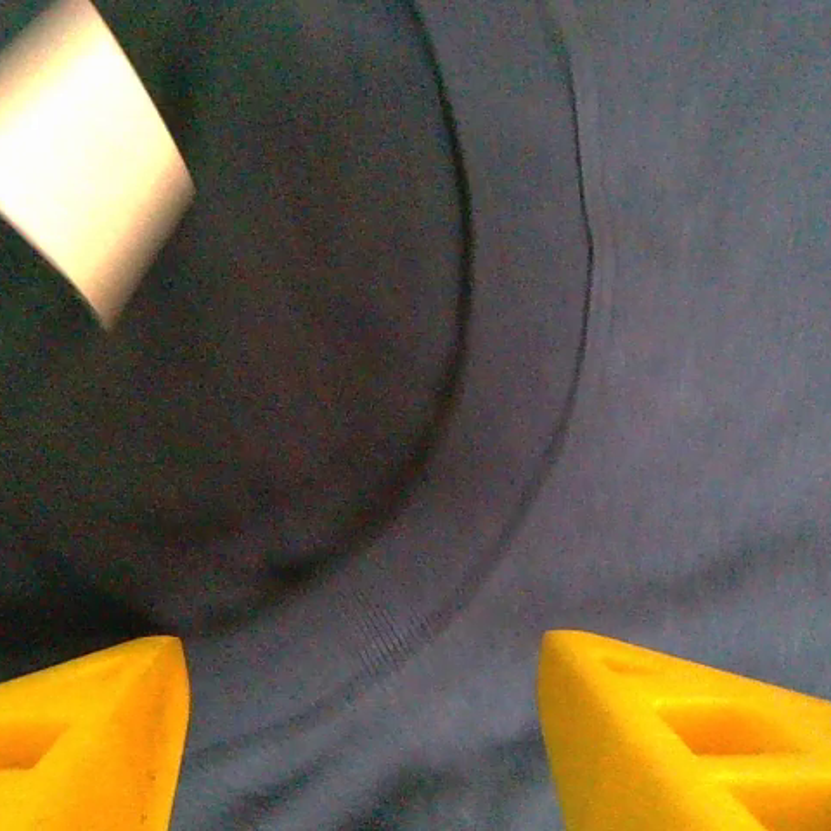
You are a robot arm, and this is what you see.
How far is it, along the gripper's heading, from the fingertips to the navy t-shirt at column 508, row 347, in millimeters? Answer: approximately 50 mm
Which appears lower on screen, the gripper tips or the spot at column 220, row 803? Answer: the spot at column 220, row 803
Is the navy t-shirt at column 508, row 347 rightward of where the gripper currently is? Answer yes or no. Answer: yes
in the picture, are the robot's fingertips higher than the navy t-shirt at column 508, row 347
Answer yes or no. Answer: no
